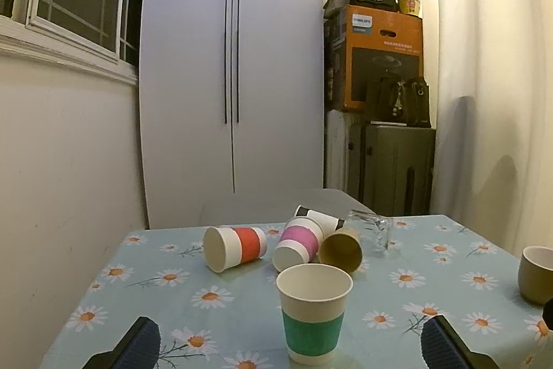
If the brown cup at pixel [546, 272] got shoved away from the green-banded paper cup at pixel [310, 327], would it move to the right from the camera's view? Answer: yes
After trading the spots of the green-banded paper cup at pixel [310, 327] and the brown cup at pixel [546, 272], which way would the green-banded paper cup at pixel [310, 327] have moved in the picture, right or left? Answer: right
